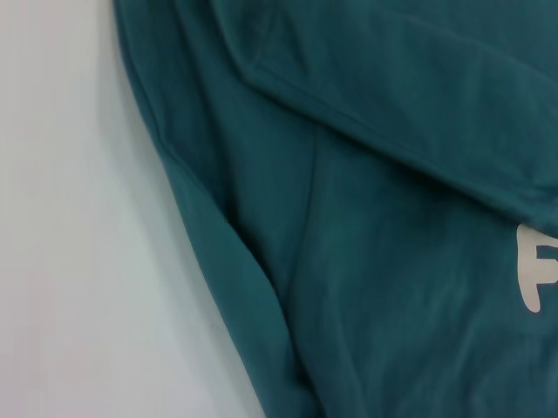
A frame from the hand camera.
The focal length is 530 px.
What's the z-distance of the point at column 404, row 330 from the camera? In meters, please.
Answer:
Roughly 0.226 m.
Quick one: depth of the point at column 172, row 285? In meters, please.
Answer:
Roughly 0.194 m.
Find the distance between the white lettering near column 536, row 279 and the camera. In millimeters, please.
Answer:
Roughly 277 mm.
